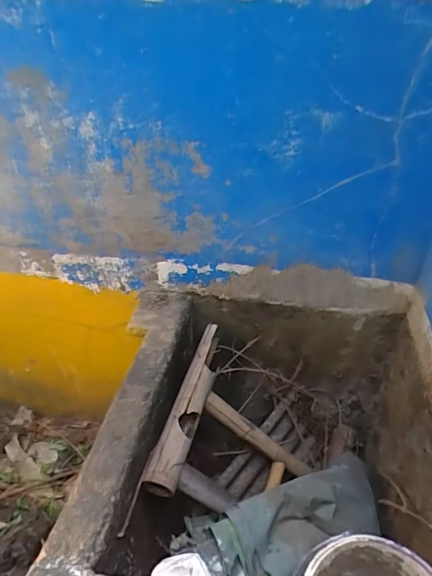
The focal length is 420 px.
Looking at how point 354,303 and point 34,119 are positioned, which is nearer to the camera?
point 34,119

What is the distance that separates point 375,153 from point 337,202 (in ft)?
0.465

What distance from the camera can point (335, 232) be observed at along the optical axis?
1.086 m

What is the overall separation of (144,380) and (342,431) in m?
0.829

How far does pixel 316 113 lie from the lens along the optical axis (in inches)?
36.55

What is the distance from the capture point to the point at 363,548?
556 mm

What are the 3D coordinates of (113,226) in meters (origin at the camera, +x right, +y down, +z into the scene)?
(-0.295, -0.179, 1.200)

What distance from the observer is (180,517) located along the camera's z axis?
43.47 inches

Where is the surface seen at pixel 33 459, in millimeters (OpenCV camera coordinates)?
(-726, 681, 1648)

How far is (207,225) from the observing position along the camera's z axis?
113.5 centimetres

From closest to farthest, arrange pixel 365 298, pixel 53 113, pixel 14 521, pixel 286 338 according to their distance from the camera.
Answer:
pixel 53 113, pixel 365 298, pixel 286 338, pixel 14 521

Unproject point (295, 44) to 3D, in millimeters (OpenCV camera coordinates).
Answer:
(166, -509, 869)

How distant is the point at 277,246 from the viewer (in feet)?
3.775

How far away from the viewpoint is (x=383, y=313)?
3.958ft

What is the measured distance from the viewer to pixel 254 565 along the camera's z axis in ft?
3.017

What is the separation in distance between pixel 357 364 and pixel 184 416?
2.020 feet

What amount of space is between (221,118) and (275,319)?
614 mm

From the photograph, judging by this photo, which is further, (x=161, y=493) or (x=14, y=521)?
(x=14, y=521)

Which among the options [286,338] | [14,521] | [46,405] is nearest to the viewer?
[286,338]

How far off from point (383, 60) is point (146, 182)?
0.606m

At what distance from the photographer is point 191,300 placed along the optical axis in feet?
4.267

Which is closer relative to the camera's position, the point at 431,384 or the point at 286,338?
the point at 431,384

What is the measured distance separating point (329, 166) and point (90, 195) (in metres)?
0.637
